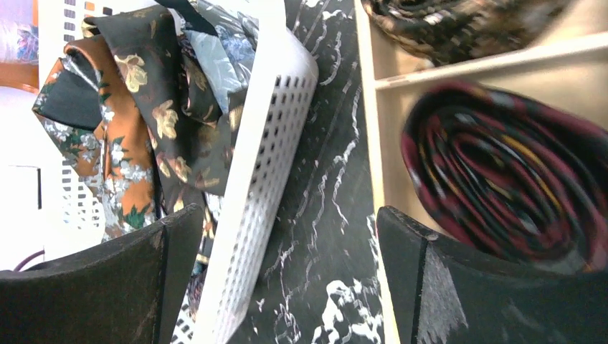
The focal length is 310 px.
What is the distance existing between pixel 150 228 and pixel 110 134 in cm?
19.6

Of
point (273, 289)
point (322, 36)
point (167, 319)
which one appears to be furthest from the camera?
point (273, 289)

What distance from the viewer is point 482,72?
0.477ft

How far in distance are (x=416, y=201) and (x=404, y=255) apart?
11.0 cm

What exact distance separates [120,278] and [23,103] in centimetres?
66.1

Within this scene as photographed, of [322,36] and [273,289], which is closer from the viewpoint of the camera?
[322,36]

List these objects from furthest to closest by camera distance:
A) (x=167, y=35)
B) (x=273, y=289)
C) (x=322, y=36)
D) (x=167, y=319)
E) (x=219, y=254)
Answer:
(x=273, y=289) > (x=167, y=35) > (x=322, y=36) > (x=219, y=254) > (x=167, y=319)

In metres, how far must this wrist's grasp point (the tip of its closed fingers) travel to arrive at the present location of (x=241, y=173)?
0.034

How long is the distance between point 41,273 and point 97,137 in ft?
1.007

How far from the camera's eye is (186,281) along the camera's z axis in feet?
0.418

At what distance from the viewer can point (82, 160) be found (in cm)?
32.2

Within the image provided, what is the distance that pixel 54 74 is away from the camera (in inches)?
10.97

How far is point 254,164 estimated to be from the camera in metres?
0.159

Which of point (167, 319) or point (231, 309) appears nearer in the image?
point (167, 319)

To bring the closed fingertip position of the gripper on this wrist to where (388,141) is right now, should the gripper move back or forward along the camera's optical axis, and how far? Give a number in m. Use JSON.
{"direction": "forward", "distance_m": 0.034}

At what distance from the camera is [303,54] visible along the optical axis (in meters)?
0.210

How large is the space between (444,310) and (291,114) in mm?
162

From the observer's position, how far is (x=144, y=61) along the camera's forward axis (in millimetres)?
245

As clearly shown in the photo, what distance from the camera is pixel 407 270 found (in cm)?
10.7

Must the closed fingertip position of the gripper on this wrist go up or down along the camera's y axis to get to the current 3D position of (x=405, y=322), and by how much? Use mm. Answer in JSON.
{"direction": "down", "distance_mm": 35}

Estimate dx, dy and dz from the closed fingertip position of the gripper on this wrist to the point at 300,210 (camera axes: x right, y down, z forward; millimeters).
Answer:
(4, 13, 126)

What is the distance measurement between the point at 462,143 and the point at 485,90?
0.095 feet

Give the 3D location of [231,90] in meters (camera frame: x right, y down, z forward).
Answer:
(-0.062, -0.072, 0.265)

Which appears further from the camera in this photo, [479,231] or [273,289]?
[273,289]

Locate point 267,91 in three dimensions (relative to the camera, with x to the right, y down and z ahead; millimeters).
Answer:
(-17, -39, 146)

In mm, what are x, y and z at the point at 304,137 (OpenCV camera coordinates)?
(0, -32, 262)

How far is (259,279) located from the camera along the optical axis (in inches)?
12.49
